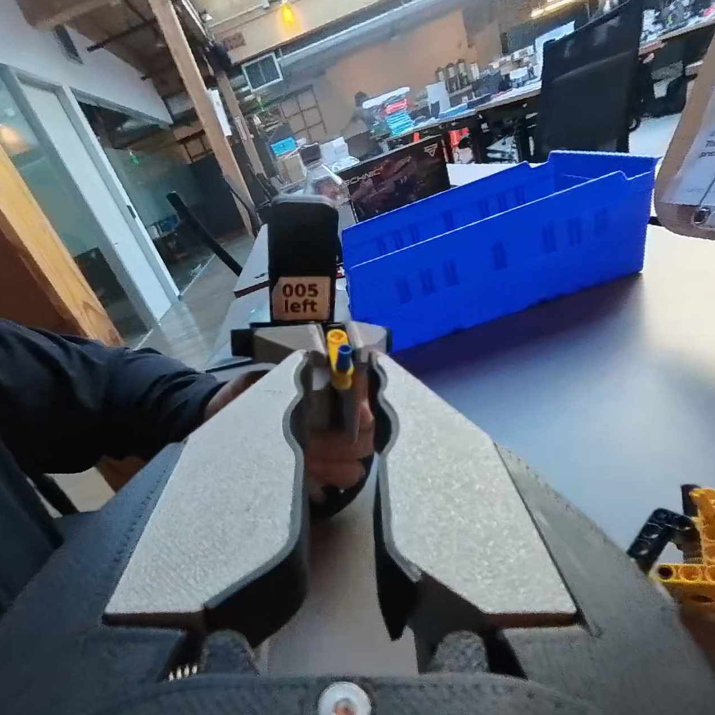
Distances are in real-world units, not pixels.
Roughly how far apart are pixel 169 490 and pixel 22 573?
32.2cm

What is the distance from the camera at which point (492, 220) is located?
0.419m

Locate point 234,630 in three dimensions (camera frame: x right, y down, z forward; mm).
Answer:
(-18, 40, 62)

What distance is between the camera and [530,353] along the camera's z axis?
0.396 metres

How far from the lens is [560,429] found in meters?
0.300

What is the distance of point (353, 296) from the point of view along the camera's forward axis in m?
0.441

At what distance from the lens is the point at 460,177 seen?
1355mm

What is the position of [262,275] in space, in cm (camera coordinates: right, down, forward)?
(-21.1, -17.1, 101.4)

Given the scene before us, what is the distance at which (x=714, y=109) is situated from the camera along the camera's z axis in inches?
14.13

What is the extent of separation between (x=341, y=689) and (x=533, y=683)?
24 mm

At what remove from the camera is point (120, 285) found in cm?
477.2

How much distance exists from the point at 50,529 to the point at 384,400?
0.374m

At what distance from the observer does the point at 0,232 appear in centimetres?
91.1

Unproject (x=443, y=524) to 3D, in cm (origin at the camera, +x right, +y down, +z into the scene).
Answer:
(1.5, 2.9, 7.5)

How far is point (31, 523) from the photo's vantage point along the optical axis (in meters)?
0.327
